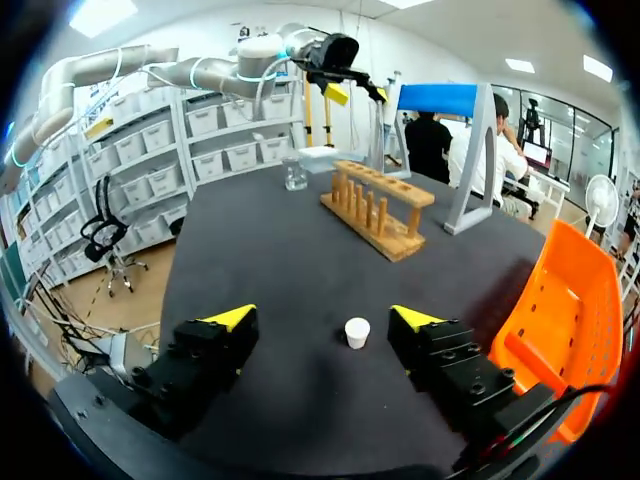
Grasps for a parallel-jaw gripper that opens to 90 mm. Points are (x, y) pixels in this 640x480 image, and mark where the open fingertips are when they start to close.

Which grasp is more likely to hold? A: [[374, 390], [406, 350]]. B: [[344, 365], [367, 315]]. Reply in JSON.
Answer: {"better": "B", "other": "misses"}

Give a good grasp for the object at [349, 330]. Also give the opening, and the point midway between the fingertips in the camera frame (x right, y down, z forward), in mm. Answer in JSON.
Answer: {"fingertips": [[333, 337], [379, 340]], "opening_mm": 43, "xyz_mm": [30, 98, 176]}

